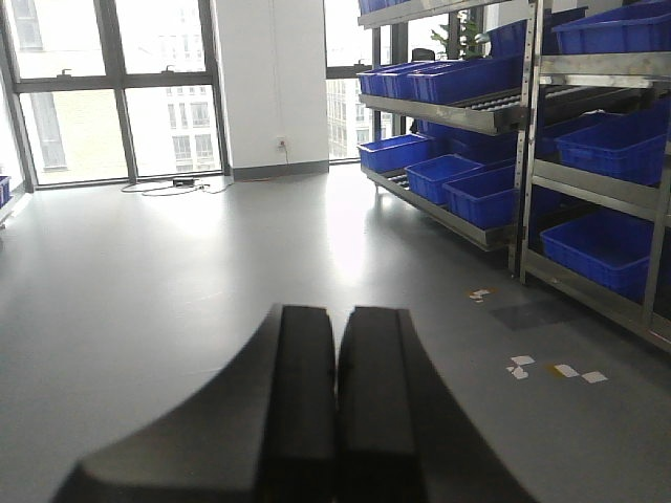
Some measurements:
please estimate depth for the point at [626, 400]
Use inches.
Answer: 59.6 inches
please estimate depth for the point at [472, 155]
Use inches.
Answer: 121.0 inches
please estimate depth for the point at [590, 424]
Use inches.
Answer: 56.2 inches
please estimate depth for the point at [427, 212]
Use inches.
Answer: 107.4 inches
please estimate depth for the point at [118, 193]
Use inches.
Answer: 159.7 inches
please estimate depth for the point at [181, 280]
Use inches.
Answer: 94.1 inches
